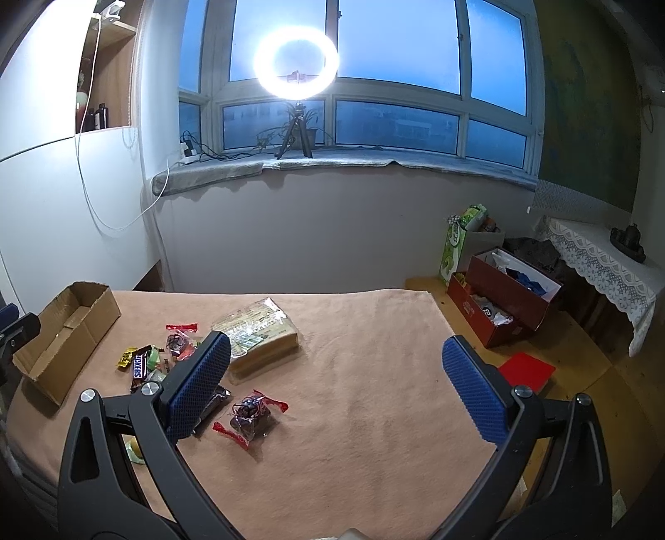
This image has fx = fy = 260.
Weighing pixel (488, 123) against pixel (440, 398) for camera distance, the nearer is pixel (440, 398).
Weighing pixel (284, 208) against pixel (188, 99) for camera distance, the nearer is pixel (284, 208).
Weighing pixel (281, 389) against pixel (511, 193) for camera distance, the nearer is pixel (281, 389).
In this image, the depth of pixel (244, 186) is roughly 30 inches.
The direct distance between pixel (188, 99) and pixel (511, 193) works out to 61 inches.
